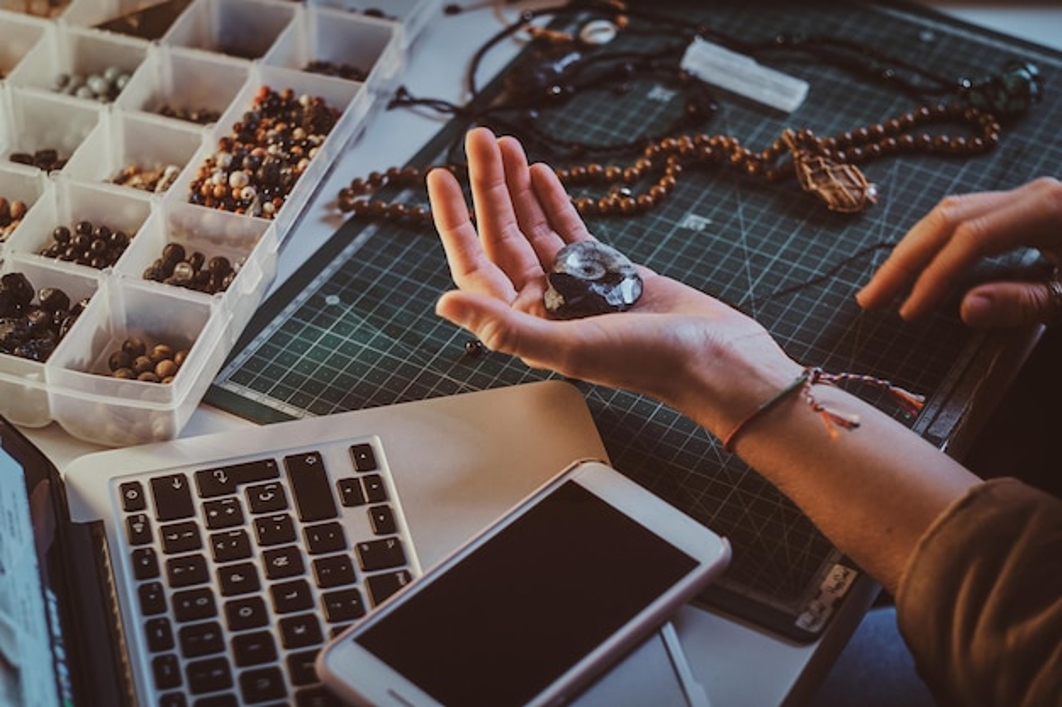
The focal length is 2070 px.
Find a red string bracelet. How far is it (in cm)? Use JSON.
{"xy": [821, 409], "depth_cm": 84.2}
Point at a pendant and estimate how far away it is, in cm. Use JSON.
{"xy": [832, 180], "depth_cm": 100.7}
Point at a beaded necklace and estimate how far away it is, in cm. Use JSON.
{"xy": [725, 150], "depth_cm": 103.0}
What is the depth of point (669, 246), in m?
0.98
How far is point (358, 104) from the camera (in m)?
1.01
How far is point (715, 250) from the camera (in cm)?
98.0
